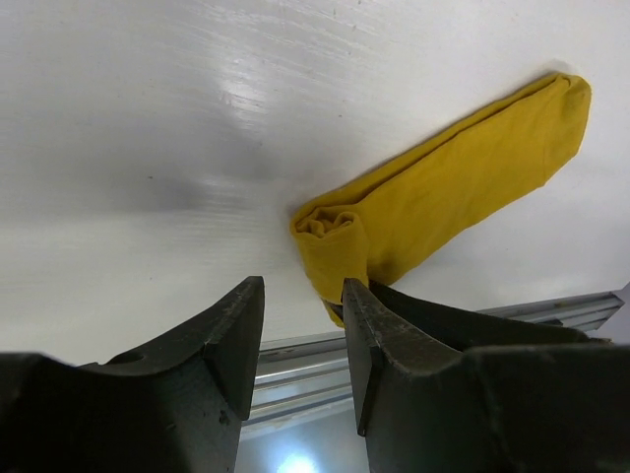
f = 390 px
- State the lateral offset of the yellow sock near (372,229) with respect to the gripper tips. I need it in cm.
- Right 3.5 centimeters
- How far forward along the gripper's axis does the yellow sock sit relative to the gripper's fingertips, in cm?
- 5.4 centimeters
